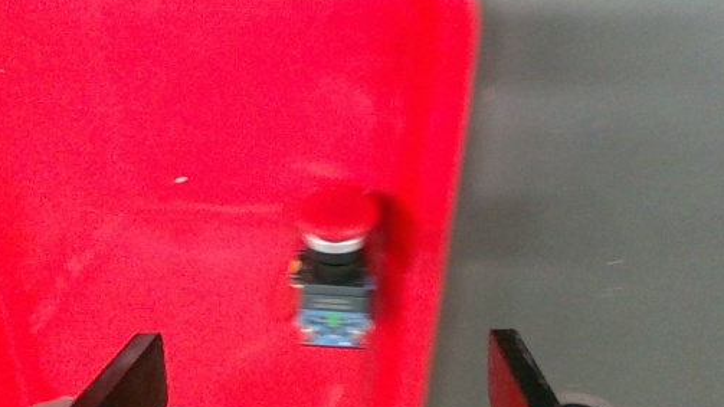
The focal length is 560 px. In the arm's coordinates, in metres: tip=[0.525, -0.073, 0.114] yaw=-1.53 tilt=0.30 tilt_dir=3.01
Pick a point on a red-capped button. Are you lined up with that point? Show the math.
Red-capped button: at (336, 215)
Going straight down, the gripper lands at: (353, 206)
Offset right in the image ≈ -0.008 m
Offset up in the image ≈ -0.004 m
Image right, in the arm's axes = (cos(yaw), sin(yaw)) = (cos(-1.53), sin(-1.53)) = (0.041, -0.999)
Image up, in the arm's axes = (-sin(yaw), cos(yaw)) = (0.999, 0.041)
Move = offset right * image right + offset up * image up = -0.008 * (0.041, -0.999) + (-0.004) * (0.999, 0.041) = (-0.004, 0.008) m
New position = tip + move = (0.525, -0.073) + (-0.004, 0.008) = (0.521, -0.065) m
Length of the move = sqrt((-0.004)^2 + 0.008^2) = 0.009 m
Lined up (within 0.02 m)? 0.009 < 0.02, so yes
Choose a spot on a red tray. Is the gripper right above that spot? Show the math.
Red tray: at (131, 85)
Going straight down, the gripper lands at: (353, 206)
Offset right in the image ≈ -0.103 m
Offset up in the image ≈ 0.055 m
Image right, in the arm's axes = (cos(yaw), sin(yaw)) = (cos(-1.53), sin(-1.53)) = (0.041, -0.999)
Image up, in the arm's axes = (-sin(yaw), cos(yaw)) = (0.999, 0.041)
Move = offset right * image right + offset up * image up = -0.103 * (0.041, -0.999) + 0.055 * (0.999, 0.041) = (0.051, 0.105) m
New position = tip + move = (0.525, -0.073) + (0.051, 0.105) = (0.576, 0.032) m
Length of the move = sqrt(0.051^2 + 0.105^2) = 0.117 m
Lined up (within 0.02 m)? 0.117 >= 0.02, so no
